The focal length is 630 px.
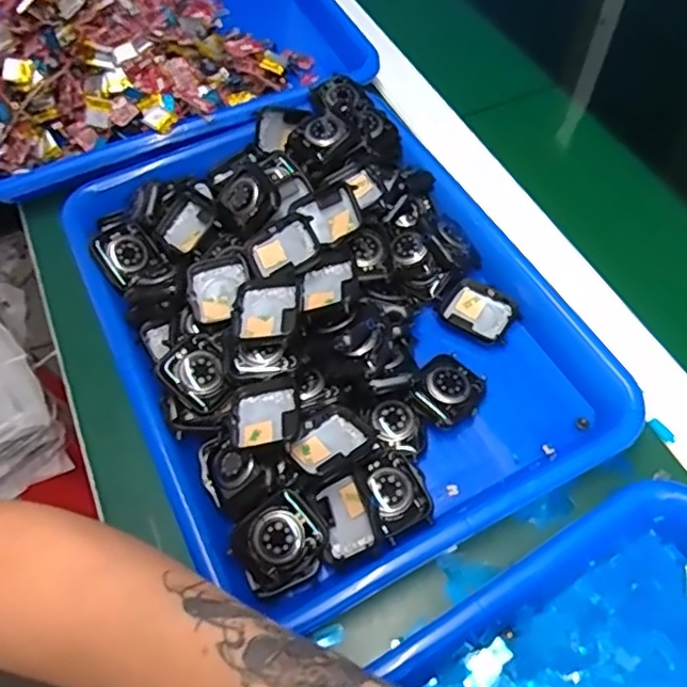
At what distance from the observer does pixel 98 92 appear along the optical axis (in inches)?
18.80

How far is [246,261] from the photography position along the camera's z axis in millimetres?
384

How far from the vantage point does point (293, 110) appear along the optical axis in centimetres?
45.9

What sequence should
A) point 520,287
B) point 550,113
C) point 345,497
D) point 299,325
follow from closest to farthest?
point 345,497 → point 299,325 → point 520,287 → point 550,113

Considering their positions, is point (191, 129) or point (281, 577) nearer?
point (281, 577)

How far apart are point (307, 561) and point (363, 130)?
278mm

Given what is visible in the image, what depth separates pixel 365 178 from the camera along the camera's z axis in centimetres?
41.5

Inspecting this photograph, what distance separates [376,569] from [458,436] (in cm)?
9.2

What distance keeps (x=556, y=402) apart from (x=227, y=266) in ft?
0.695

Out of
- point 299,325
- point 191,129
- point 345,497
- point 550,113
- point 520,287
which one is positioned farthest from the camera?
point 550,113

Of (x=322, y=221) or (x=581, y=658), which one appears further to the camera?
(x=322, y=221)

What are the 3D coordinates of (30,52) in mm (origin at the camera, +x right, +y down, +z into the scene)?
(-249, -231, 503)

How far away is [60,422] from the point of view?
66.6 centimetres

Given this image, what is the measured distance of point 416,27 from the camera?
0.835 meters

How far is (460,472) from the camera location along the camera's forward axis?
34.9 centimetres

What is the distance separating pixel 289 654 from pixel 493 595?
0.111m

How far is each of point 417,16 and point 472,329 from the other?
0.594m

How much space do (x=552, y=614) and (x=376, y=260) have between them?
21.7cm

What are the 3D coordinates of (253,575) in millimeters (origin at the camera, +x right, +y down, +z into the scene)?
(-44, 114, 311)

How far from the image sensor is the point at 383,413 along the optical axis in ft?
1.180

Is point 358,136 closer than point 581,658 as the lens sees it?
No

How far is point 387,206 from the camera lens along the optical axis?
410 millimetres

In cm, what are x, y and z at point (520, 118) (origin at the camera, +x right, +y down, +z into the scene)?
(28.0, -35.6, 100.4)
